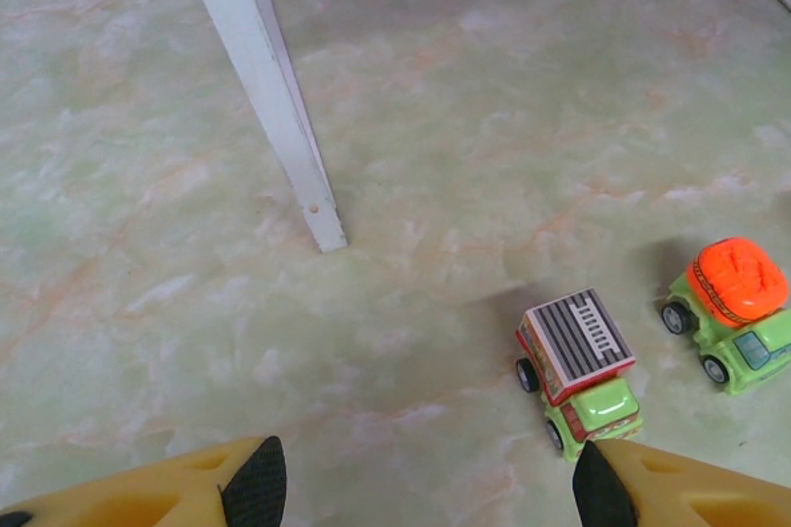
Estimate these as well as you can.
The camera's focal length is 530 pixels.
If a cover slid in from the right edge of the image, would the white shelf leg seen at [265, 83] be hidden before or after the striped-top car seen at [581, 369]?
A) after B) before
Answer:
A)
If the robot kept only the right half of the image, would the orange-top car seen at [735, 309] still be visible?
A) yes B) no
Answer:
A)
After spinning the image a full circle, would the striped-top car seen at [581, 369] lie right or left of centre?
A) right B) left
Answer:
A)
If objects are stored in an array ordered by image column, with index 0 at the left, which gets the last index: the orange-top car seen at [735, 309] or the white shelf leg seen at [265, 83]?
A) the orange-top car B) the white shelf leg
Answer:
A)
